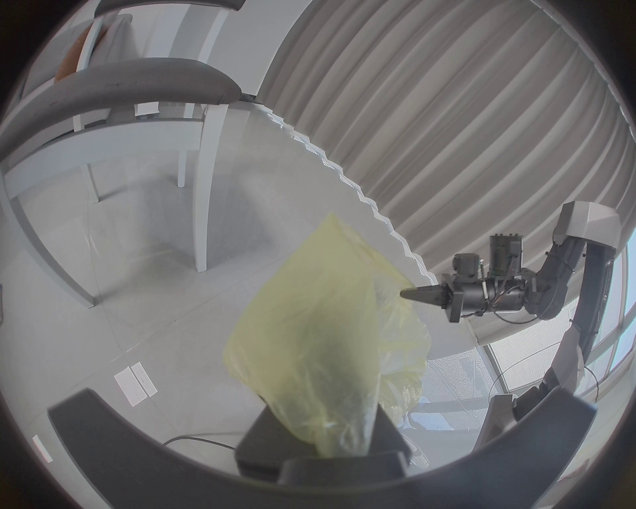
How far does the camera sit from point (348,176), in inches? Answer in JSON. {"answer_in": 51.4}
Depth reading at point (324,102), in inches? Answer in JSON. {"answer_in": 45.5}
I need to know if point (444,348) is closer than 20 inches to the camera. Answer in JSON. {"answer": false}
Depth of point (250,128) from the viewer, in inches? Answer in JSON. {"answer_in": 42.1}
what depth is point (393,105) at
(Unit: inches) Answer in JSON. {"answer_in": 35.4}
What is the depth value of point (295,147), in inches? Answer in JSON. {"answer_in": 48.9}
